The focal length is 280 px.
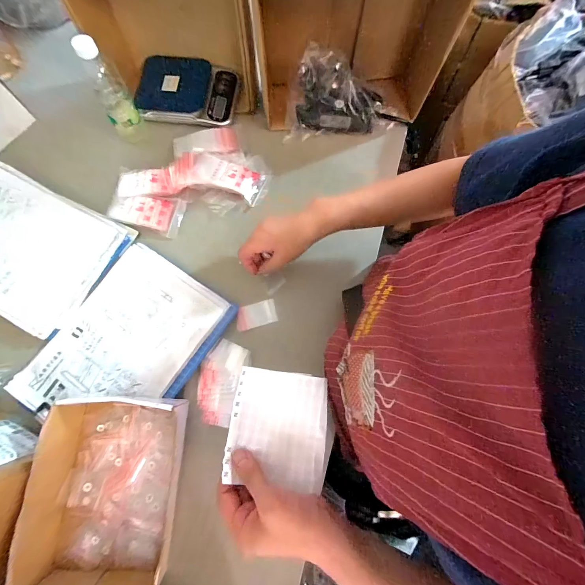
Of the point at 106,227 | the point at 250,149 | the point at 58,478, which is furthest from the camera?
the point at 250,149

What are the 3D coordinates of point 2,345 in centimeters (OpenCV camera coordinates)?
(-48.3, 8.8, 46.4)

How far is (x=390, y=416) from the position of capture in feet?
0.771

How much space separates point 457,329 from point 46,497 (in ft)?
1.717

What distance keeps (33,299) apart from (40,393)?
0.156 meters

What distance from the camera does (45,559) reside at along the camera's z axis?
34.1cm

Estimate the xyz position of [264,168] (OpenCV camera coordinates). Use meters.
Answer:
(-0.055, -0.245, 0.549)

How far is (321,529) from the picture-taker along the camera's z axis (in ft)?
0.871

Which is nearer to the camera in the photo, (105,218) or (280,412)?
(280,412)

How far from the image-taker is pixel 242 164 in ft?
1.748

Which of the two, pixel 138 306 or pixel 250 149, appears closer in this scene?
pixel 138 306

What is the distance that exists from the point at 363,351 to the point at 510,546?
0.510ft

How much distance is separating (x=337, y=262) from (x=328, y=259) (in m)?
0.018

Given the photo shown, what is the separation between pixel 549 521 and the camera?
0.137 metres

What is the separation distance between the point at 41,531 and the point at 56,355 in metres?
0.233

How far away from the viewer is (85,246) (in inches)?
19.28

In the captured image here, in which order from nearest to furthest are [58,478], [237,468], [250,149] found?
[237,468] < [58,478] < [250,149]

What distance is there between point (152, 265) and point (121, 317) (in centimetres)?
10.0

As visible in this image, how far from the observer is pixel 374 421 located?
9.88 inches

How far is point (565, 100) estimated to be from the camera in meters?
0.510

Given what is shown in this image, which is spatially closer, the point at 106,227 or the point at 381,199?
the point at 381,199

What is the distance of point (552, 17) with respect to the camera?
525 millimetres

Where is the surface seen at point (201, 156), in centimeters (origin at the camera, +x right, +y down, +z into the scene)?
(-17.8, -26.5, 54.1)
